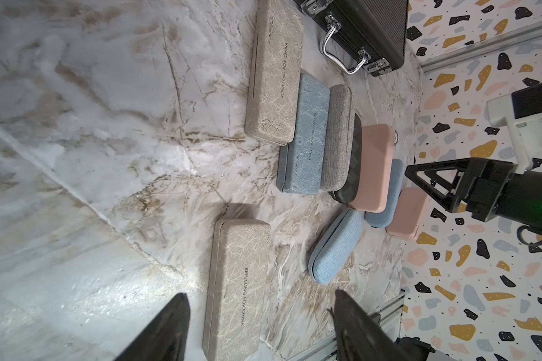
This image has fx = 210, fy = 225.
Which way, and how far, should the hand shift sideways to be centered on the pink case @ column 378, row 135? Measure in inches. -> 9.0 in to the right
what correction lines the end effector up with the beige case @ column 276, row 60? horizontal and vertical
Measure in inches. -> 0.7 in to the right, 4.0 in up
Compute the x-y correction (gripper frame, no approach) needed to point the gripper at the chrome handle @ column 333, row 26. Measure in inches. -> 4.6 in to the right, 6.0 in up
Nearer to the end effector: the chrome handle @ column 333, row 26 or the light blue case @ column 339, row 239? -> the light blue case
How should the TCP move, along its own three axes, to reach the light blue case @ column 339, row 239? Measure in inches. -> 5.5 in to the right, 6.2 in down, 8.8 in forward
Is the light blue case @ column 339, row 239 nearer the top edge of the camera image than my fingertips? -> yes
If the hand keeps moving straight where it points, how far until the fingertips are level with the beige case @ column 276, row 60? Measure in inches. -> approximately 9.2 in
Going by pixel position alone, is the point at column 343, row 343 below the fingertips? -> yes
